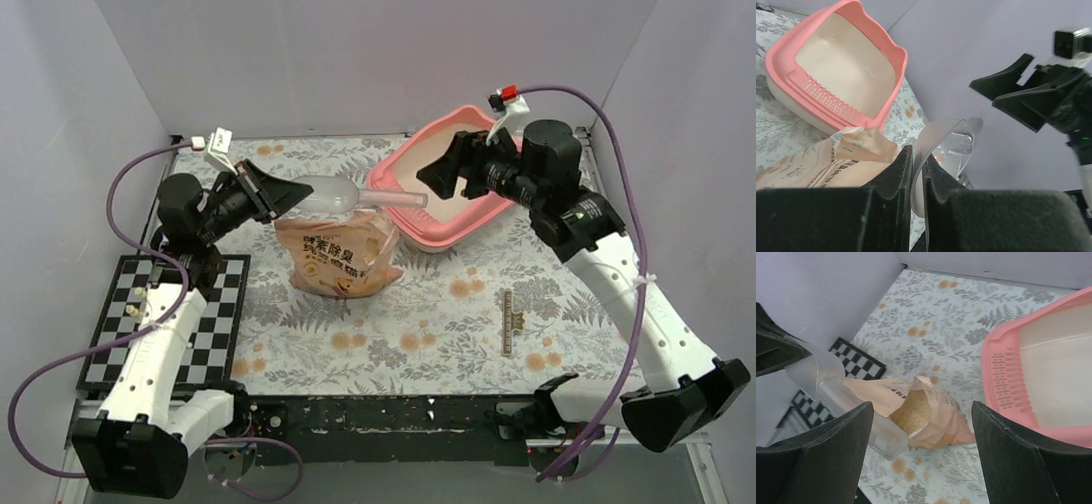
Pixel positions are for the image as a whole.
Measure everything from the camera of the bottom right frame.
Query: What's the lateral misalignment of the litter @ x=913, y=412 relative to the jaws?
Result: left by 22 millimeters
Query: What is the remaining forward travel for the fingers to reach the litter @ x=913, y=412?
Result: about 156 millimeters
